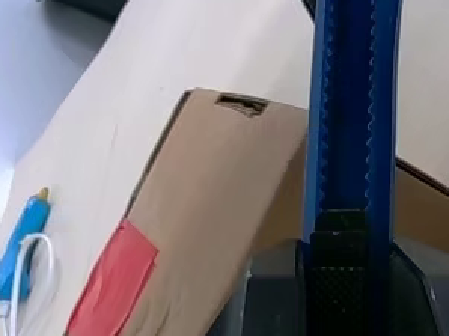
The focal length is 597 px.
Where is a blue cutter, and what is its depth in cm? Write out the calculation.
Position in the image: (351, 147)
Opposite edges: (305, 211), (391, 215)
Apparent size = sqrt((391 - 305)^2 + (215 - 211)^2) = 86 px
Real size: about 1.4 cm
Distance = focal length * real size / apparent size = 597 * 1.4 / 86 = 9.7 cm
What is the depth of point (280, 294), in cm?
7.5
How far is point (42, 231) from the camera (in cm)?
61.0
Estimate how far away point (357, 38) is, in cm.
10.1
